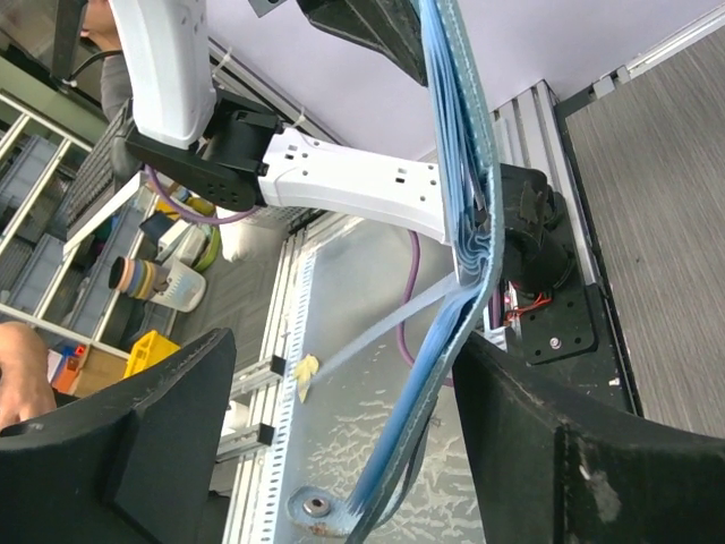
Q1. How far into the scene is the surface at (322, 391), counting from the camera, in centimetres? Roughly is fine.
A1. Depth: 71 cm.

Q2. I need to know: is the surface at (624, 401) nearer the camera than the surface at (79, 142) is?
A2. yes

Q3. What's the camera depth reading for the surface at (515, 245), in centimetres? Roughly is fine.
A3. The surface at (515, 245) sits about 44 cm away.

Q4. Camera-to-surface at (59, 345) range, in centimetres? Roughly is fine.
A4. 333 cm from the camera.

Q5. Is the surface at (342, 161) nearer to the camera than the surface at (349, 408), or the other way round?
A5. The surface at (342, 161) is closer to the camera.

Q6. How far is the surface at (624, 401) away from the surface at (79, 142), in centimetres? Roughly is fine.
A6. approx 430 cm

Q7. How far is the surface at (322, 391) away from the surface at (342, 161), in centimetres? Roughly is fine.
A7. approx 38 cm

